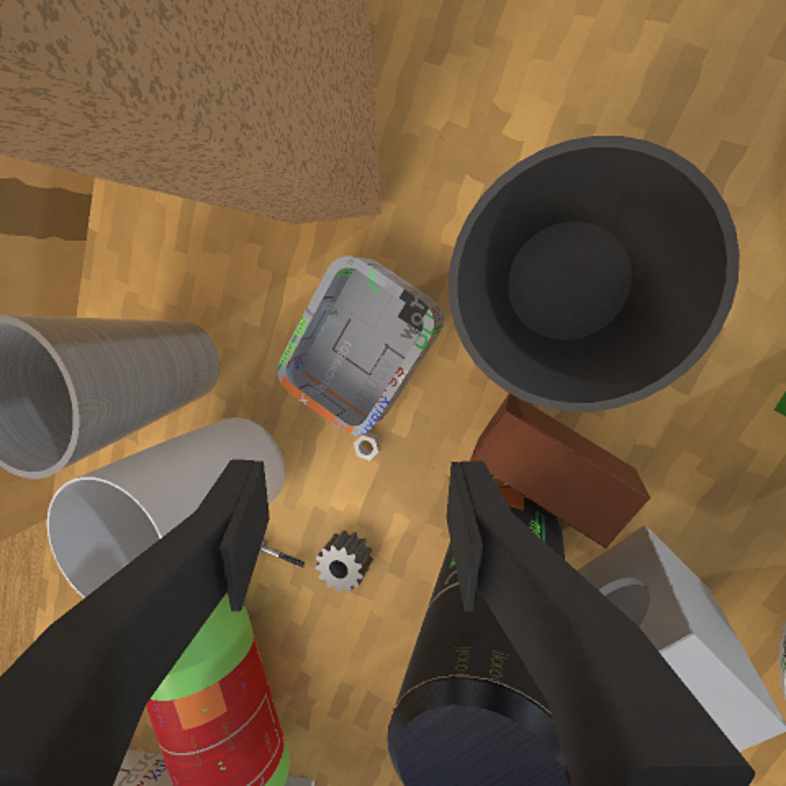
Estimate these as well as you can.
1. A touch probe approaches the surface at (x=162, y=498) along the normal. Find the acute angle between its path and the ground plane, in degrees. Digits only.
0
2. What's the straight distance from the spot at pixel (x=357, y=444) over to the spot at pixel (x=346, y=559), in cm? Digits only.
6.4
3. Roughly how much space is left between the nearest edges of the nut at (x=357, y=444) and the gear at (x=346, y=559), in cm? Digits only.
4.9
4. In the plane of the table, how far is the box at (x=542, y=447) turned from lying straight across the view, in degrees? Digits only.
29
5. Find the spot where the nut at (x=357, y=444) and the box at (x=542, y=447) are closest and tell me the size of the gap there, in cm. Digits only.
5.3
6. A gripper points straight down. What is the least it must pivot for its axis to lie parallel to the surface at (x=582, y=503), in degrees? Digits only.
90
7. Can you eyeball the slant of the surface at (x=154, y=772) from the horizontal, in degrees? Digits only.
90
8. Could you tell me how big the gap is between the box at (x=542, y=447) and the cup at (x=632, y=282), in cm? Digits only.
2.2
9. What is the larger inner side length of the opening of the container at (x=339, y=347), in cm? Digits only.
6.6
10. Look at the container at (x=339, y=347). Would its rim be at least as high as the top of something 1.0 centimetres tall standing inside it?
Yes
